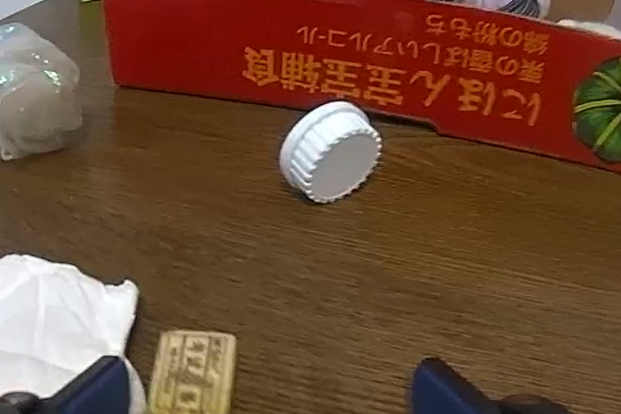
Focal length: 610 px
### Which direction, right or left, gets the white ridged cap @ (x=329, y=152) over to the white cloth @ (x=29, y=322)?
left

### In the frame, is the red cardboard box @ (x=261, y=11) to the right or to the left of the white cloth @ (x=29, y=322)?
right

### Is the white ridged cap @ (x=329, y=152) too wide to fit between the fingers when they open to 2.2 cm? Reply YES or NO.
YES

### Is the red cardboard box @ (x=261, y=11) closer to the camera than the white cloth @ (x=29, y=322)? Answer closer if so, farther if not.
farther

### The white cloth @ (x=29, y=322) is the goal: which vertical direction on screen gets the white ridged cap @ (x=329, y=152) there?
down

